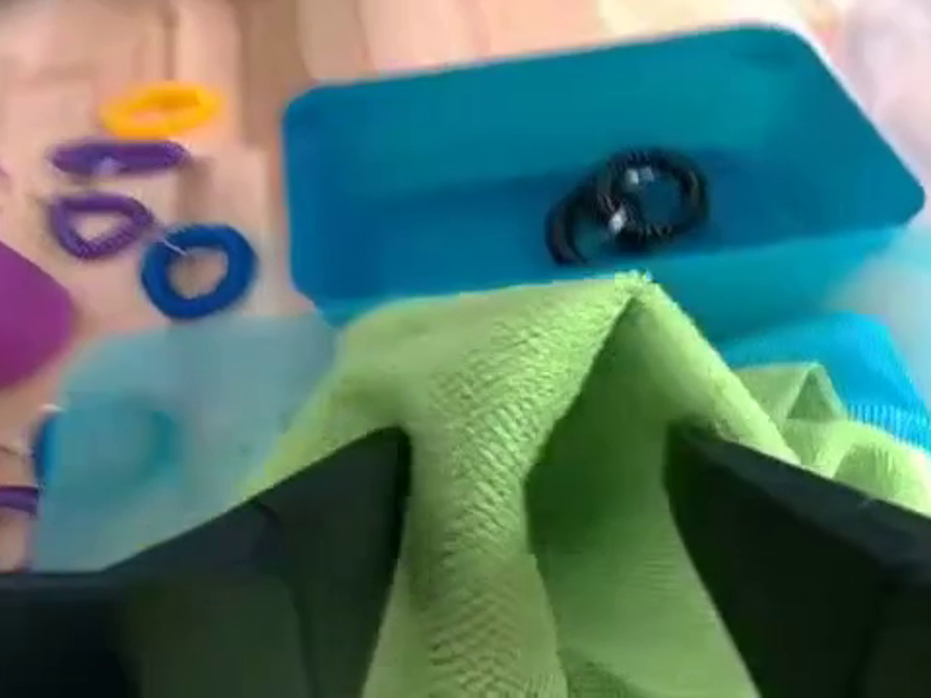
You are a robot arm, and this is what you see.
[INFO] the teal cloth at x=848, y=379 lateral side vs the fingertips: Right.
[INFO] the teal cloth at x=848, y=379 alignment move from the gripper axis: 11.1 centimetres to the right, then 2.2 centimetres down.
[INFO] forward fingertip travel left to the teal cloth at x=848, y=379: 8.7 centimetres.
